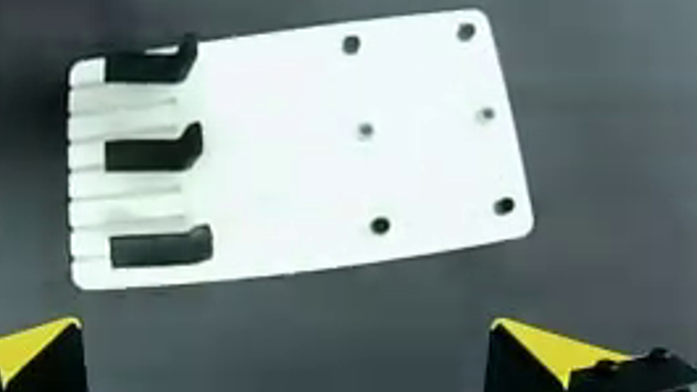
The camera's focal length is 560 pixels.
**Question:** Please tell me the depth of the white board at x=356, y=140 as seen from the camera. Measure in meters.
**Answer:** 0.353 m.

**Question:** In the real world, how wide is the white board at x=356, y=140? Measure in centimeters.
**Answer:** 15.8 cm.

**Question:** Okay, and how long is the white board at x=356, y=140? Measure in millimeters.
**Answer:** 296 mm.

